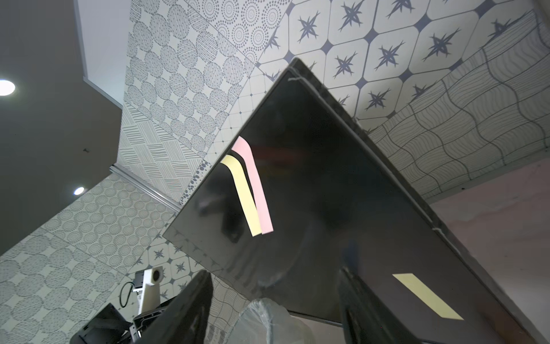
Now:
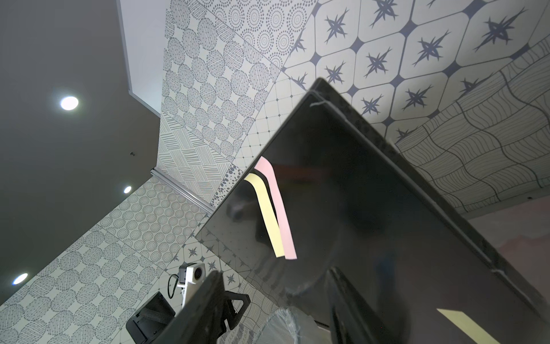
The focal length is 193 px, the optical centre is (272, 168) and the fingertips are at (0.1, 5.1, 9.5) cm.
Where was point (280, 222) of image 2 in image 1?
[257, 201]
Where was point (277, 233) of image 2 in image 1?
[254, 213]
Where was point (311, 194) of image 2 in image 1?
[287, 179]
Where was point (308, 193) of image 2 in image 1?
[284, 178]
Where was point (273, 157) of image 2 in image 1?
[251, 137]
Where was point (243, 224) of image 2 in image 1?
[210, 220]
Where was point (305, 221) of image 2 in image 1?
[280, 207]
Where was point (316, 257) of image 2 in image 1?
[289, 247]
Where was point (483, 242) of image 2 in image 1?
[427, 207]
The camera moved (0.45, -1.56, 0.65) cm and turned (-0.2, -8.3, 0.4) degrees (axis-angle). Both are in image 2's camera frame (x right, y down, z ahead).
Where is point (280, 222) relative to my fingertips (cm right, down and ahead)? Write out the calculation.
Match in image 1: (257, 201)
Lens distortion: small
With the camera's turn undone = (257, 201) rotated by (0.2, 8.3, -0.4) degrees = (285, 200)
Parallax in y = 200 − 222 = -22 px
Pixels from centre = 200 − 168 = 32 px
Depth = (focal length × move down − pixels from centre × move ahead) ÷ parallax = (193 × (-1.56) − 32 × 0.65) ÷ (-22) = (-301.08 − 20.8) ÷ (-22) = -321.88 ÷ (-22) = 14.6 cm
Right of the camera ≈ 0.6 cm
Down from the camera ≈ 3.8 cm
From the fingertips = (right, down, depth) − fingertips = (0.6, 3.8, 14.6) − (0.1, 5.1, 9.5) = (0.5, -1.3, 5.1) cm
Would the fingertips close on that exact spot? no
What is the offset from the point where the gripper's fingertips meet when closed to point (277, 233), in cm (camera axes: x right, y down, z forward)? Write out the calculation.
Match in image 1: (254, 213)
Lens distortion: small
With the camera's turn undone = (254, 213) rotated by (0.2, 8.3, -0.4) degrees = (282, 212)
Parallax in y = 212 − 233 = -21 px
Pixels from centre = 212 − 168 = 44 px
Depth = (focal length × move down − pixels from centre × move ahead) ÷ parallax = (193 × (-1.56) − 44 × 0.65) ÷ (-21) = (-301.08 − 28.6) ÷ (-21) = -329.68 ÷ (-21) = 15.7 cm
Right of the camera ≈ 0.4 cm
Down from the camera ≈ 5.0 cm
From the fingertips = (right, down, depth) − fingertips = (0.4, 5.0, 15.7) − (0.1, 5.1, 9.5) = (0.3, -0.1, 6.2) cm
Would the fingertips close on that exact spot? no
